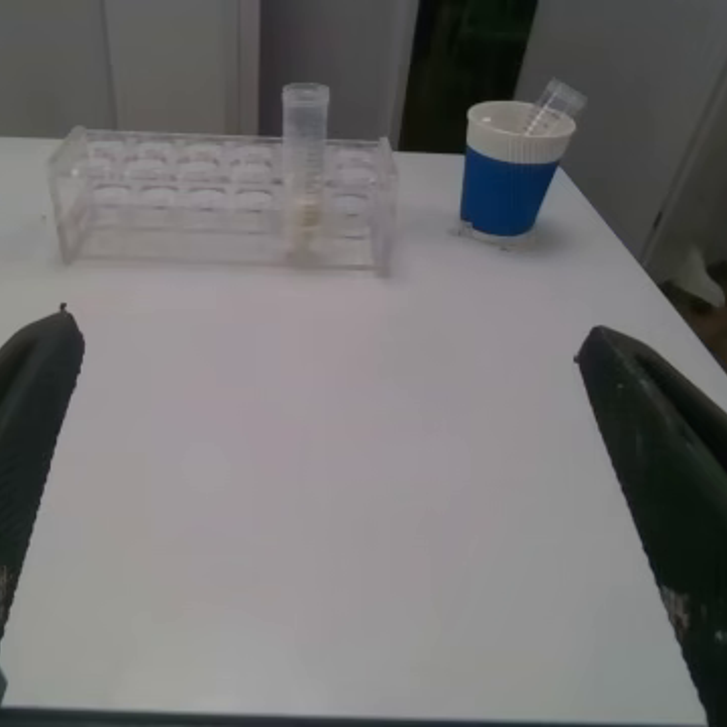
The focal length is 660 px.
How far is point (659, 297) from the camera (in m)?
0.46
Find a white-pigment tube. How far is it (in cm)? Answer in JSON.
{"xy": [305, 172], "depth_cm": 45.2}
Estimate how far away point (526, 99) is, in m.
1.47
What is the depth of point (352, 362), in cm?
39.8
